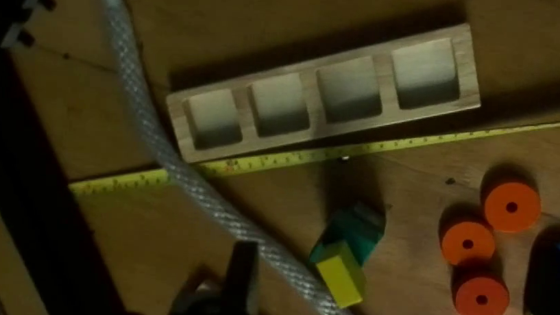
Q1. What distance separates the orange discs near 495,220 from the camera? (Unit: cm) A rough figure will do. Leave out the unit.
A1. 34

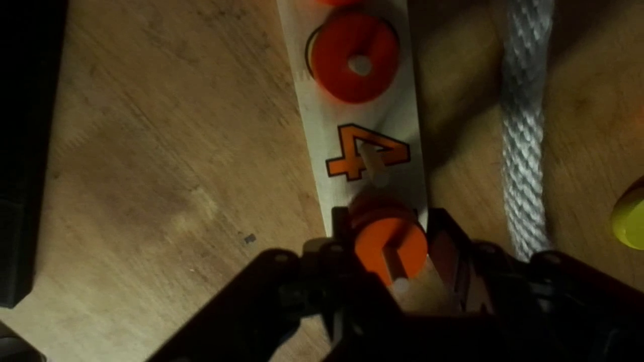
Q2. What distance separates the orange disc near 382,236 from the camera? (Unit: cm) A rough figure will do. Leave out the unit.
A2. 16

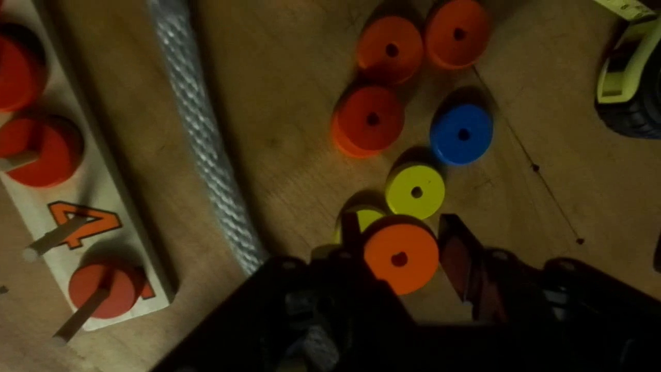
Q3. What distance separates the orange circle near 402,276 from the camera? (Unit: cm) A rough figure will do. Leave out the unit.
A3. 16

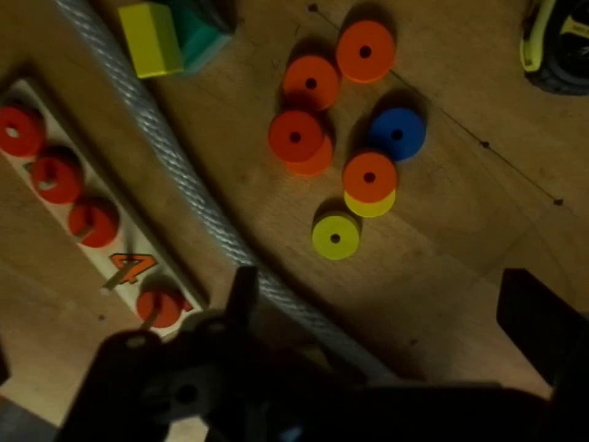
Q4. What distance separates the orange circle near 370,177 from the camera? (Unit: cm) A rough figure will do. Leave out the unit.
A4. 31

